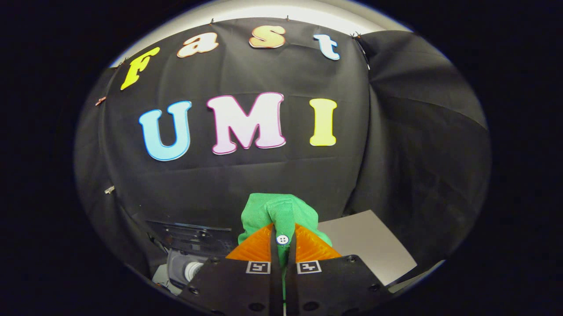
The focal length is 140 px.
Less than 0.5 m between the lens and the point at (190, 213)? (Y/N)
N

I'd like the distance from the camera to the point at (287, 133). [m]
0.712 m

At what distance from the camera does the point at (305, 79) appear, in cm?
62.2 cm

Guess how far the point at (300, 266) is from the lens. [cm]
6.3 cm

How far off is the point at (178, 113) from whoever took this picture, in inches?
19.8 in

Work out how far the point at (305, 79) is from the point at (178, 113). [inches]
26.1 in

